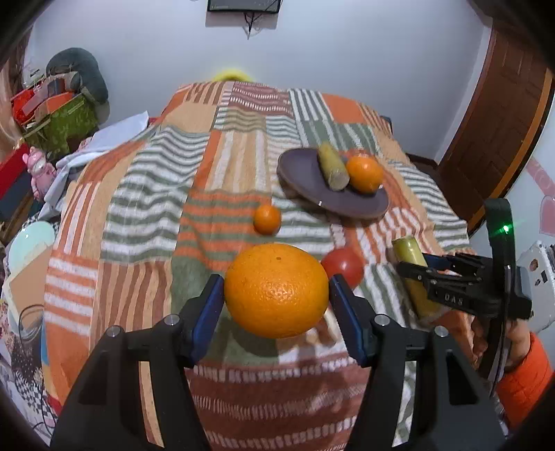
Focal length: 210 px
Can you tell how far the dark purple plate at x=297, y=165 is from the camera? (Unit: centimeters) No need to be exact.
~35 cm
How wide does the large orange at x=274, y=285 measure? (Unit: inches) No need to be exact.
~2 in
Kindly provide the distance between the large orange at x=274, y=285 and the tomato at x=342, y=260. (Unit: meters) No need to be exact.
~0.12 m
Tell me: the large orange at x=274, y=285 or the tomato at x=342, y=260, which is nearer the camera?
the large orange
